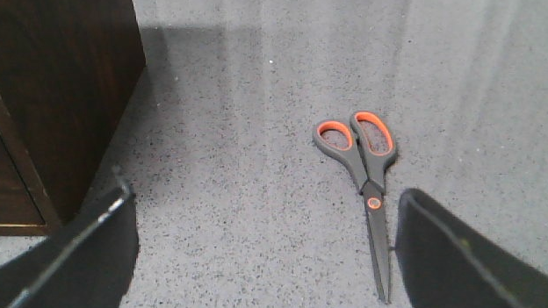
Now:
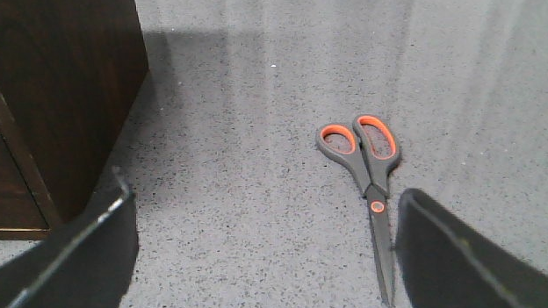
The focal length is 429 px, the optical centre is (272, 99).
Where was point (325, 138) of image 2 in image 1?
[322, 134]
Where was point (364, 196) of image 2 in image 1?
[360, 193]
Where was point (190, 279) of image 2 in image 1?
[186, 275]
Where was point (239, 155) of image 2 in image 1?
[236, 151]
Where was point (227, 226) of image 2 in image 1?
[223, 222]
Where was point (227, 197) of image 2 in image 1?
[224, 193]
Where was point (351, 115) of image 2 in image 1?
[348, 111]
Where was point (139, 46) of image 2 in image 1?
[135, 41]
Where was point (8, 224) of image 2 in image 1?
[3, 219]
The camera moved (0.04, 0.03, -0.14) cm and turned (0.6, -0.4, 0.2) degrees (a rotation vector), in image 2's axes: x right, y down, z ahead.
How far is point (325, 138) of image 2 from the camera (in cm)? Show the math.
In image 1: (322, 134)
Lens distortion: small
With the camera's turn undone = (322, 134) rotated by (-0.6, 0.4, -0.2) degrees = (325, 138)
Disparity in x = 325 - 325 = 0 px, too small to triangulate
Estimated depth ≈ 43.6 cm
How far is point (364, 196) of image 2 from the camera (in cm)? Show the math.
In image 1: (360, 193)
Lens distortion: small
With the camera's turn undone = (360, 193) rotated by (-0.6, 0.4, -0.2) degrees = (364, 198)
Disparity in y = 198 - 196 = 2 px, too small to triangulate
Estimated depth ≈ 37.4 cm
